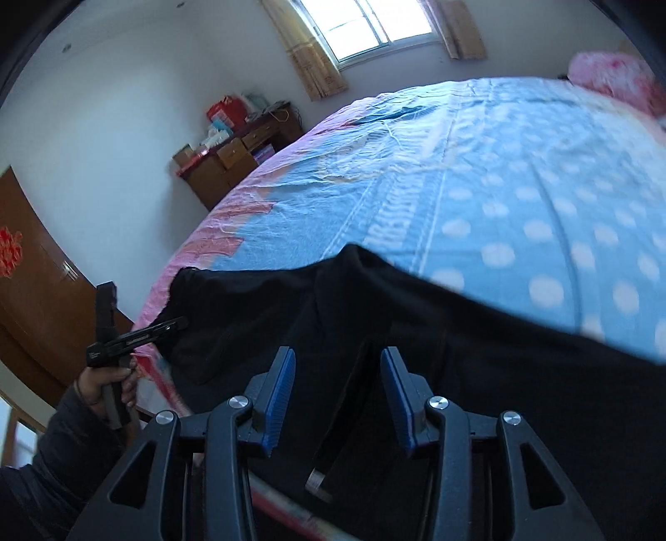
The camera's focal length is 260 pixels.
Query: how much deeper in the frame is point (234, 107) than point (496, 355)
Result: About 177.0 centimeters.
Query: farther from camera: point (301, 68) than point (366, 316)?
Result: Yes.
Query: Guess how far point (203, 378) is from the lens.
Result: About 25.3 centimeters.
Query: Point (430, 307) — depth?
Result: About 18.6 centimeters.
